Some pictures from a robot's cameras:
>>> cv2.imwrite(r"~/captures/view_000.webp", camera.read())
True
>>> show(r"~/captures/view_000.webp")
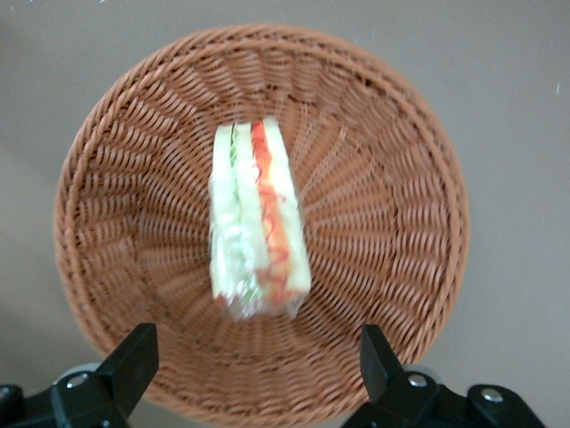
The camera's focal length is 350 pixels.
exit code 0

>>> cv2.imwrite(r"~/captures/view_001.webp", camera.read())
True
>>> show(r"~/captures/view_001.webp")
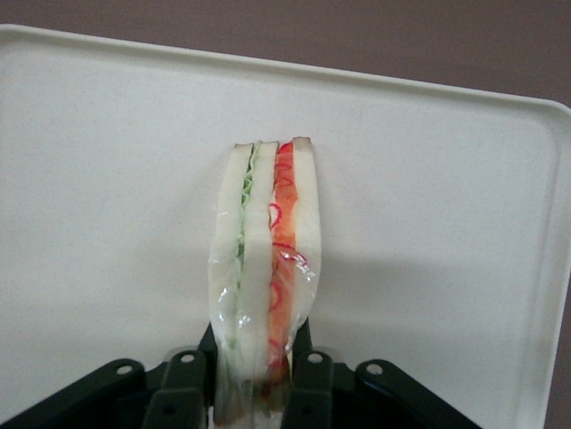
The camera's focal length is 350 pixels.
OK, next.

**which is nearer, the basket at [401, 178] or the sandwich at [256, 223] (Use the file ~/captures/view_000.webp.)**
The sandwich.

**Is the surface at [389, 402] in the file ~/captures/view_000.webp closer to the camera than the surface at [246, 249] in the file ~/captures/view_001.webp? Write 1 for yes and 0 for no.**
1

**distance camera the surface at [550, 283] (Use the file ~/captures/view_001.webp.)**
8.9 inches.

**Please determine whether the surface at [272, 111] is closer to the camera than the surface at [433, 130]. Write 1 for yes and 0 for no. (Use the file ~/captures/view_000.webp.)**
0

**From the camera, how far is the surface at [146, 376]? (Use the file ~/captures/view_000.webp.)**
5.4 inches.

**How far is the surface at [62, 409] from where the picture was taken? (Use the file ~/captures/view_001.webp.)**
3.6 inches.

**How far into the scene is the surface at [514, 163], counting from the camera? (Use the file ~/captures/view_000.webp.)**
11.6 inches.

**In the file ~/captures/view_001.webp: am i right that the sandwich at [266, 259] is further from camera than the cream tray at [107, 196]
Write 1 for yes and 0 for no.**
0

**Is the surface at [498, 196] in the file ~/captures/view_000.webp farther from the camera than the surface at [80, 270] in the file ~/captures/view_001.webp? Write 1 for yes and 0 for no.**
1

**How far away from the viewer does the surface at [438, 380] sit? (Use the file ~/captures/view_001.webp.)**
9.0 inches.

